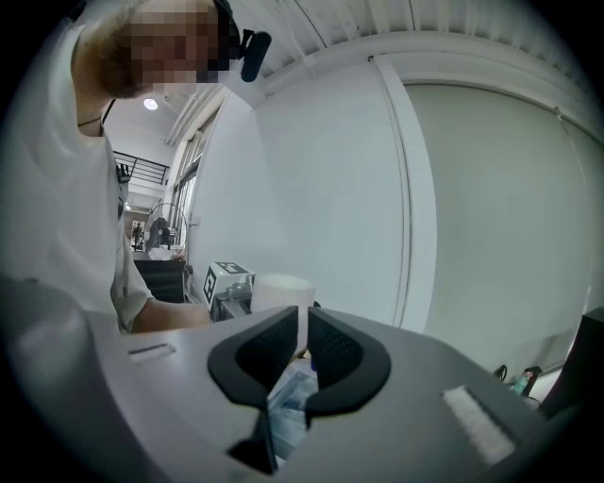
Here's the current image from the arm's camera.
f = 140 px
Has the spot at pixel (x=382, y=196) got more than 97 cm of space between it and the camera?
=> No.
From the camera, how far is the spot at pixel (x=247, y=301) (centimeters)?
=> 19.4
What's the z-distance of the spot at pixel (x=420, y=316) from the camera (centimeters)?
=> 40.8
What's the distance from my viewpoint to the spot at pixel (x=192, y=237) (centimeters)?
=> 152.2
